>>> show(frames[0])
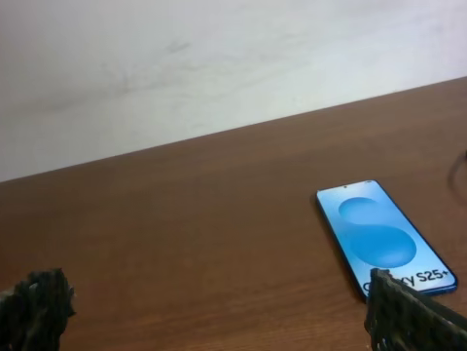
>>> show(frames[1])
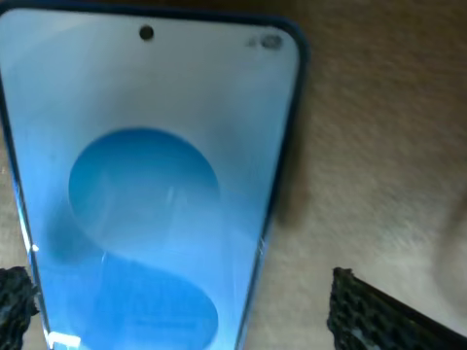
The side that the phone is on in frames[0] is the right.
